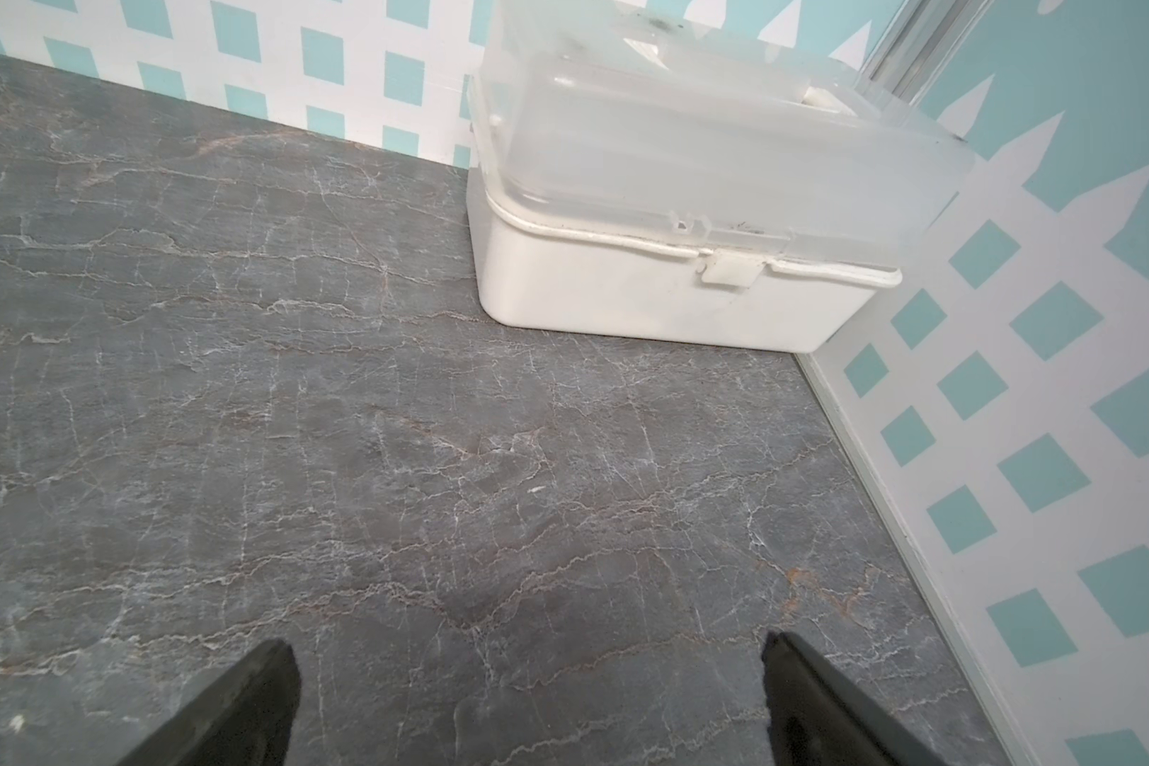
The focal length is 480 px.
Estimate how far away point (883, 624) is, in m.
0.23
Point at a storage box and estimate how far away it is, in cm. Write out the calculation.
Pixel: (707, 190)
Opposite edges: (476, 153), (950, 197)
Apparent span = sqrt((950 - 476)^2 + (197 - 153)^2) = 476 px
Real span ≈ 25.4 cm
Depth = focal length * real span / apparent span = 480 * 25.4 / 476 = 25.6 cm
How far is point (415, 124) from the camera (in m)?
0.40
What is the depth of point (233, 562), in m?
0.17
